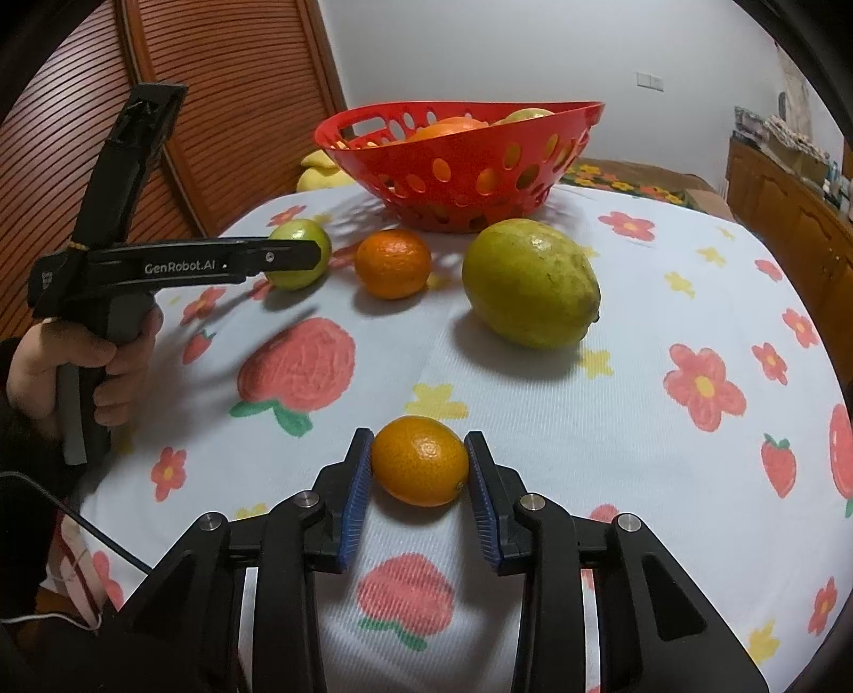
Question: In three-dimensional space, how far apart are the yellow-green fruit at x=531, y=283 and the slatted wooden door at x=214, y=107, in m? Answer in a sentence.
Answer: The actual distance between the yellow-green fruit at x=531, y=283 and the slatted wooden door at x=214, y=107 is close to 0.965 m.

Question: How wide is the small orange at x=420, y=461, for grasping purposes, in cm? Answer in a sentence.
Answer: The small orange at x=420, y=461 is roughly 3.4 cm across.

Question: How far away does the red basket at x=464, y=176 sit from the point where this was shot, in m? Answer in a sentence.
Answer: The distance from the camera to the red basket at x=464, y=176 is 0.174 m.

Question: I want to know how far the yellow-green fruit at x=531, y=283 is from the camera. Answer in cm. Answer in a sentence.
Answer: The yellow-green fruit at x=531, y=283 has a depth from the camera of 12.6 cm.

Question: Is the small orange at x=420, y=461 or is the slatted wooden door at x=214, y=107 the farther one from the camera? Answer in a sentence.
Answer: Of the small orange at x=420, y=461 and the slatted wooden door at x=214, y=107, the camera is farther from the slatted wooden door.

